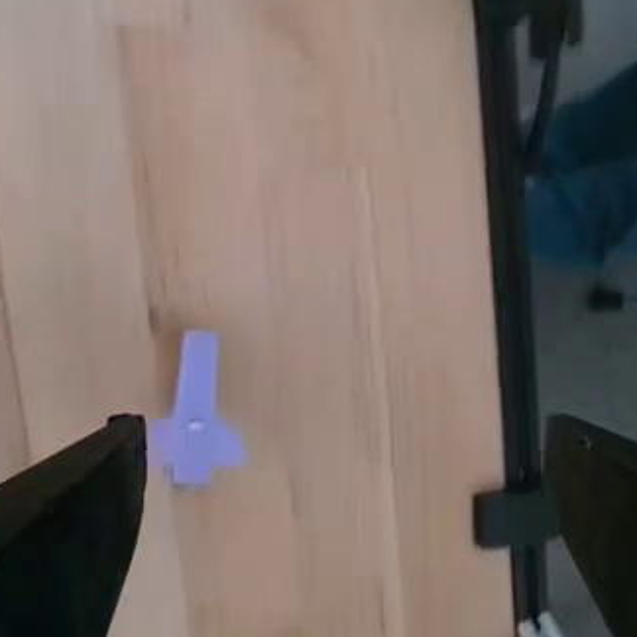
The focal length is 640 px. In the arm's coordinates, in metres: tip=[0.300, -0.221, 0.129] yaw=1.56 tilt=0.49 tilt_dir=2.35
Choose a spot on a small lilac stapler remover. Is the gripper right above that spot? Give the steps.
Small lilac stapler remover: pixel (191, 421)
Where the gripper would land: (207, 393)
Offset right in the image ≈ -0.006 m
Offset up in the image ≈ -0.009 m
Image right, in the arm's axes = (cos(yaw), sin(yaw)) = (cos(1.56), sin(1.56)) = (0.011, 1.000)
Image up, in the arm's axes = (-sin(yaw), cos(yaw)) = (-1.000, 0.011)
Move = offset right × image right + offset up × image up = -0.006 × (0.011, 1.000) + (-0.009) × (-1.000, 0.011) = (0.009, -0.006) m
Target = tip + move = (0.300, -0.221) + (0.009, -0.006) = (0.309, -0.227) m
Distance to move = √(0.009² + (-0.006)²) = 0.011 m
Lined up (within 0.02 m)? 0.011 < 0.02, so yes
